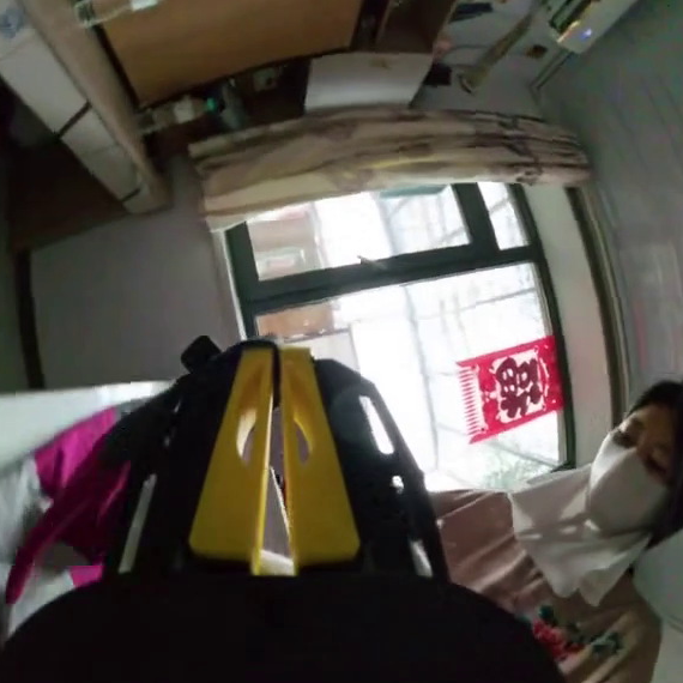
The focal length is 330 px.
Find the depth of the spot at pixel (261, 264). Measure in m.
1.60 m
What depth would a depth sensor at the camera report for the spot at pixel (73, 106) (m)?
0.50 m
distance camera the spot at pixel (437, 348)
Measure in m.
1.83 m
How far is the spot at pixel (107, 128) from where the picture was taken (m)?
0.63 m
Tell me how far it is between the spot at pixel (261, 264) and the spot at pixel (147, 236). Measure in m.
0.58 m
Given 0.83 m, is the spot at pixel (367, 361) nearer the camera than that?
No
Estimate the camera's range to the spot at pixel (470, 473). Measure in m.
1.86 m
